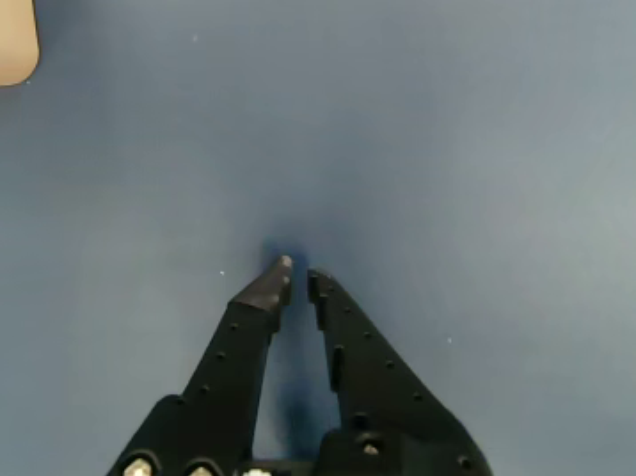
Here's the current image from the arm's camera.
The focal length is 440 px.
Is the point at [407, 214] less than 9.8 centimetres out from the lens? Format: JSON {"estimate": false}
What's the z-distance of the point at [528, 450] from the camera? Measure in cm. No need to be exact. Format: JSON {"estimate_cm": 16}
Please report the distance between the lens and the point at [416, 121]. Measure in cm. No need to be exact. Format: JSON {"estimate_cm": 15}
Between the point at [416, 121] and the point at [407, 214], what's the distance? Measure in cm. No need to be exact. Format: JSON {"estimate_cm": 3}
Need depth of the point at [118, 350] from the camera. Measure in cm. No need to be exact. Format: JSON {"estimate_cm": 16}
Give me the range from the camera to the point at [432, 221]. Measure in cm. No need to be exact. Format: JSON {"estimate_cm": 15}
